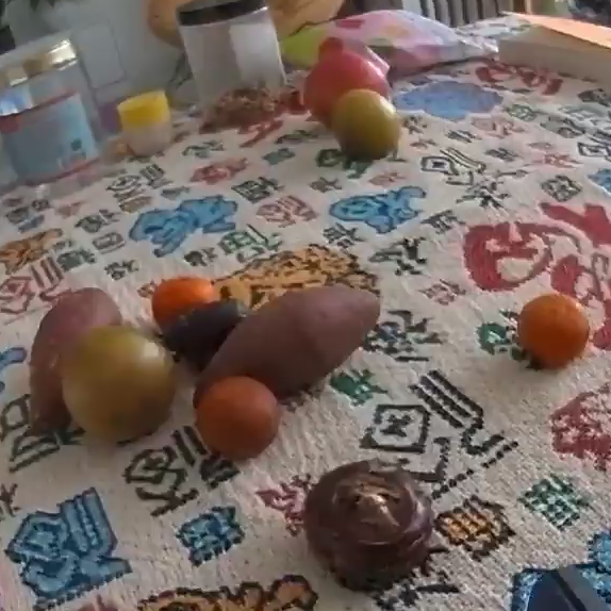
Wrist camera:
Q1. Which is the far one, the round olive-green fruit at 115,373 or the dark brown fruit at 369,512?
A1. the round olive-green fruit

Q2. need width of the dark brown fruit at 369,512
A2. approx. 1.6 inches

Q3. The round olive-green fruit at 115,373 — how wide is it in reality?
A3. approx. 1.8 inches

